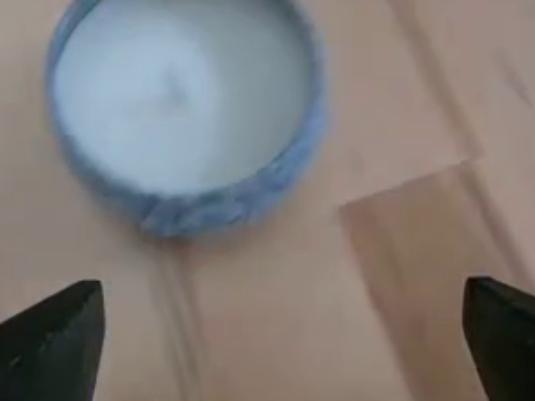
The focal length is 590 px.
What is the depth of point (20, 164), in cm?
15.6
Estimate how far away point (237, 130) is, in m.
0.126
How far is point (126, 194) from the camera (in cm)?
12.2
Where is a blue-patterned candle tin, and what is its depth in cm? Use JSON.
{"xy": [186, 90], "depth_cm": 13.1}
